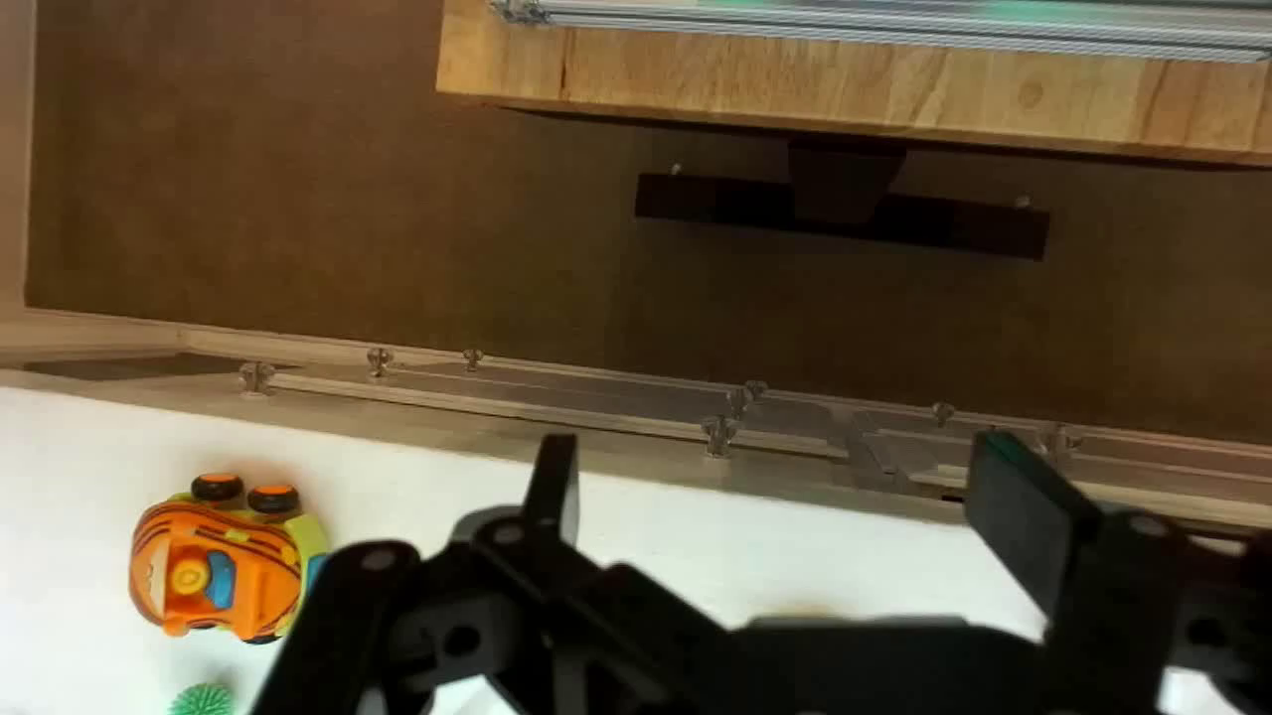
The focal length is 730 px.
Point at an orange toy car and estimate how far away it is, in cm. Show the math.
Position in the image: (227, 559)
Opposite edges: (222, 628), (236, 477)
Size in the image = √((236 - 222)² + (628 - 477)²) = 152 px
Physical size ≈ 9.3 cm
Depth = focal length · physical size / size in the image = 730 · 9.3 / 152 = 44.7 cm
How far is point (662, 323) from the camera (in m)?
1.237
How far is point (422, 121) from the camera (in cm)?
129.5
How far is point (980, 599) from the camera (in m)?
0.387
